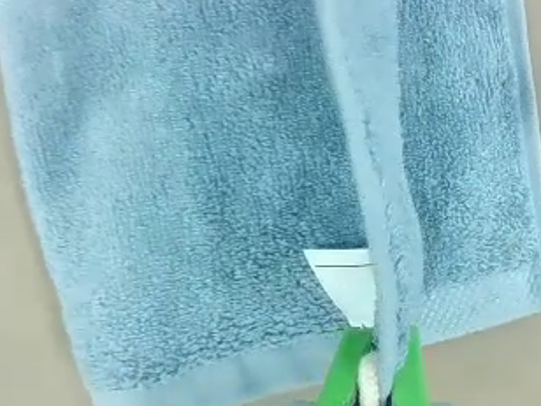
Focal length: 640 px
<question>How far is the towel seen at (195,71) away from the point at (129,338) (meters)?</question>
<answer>Roughly 0.09 metres</answer>
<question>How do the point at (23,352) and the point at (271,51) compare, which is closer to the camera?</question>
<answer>The point at (271,51)</answer>
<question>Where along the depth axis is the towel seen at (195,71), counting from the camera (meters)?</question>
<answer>Roughly 0.18 metres</answer>
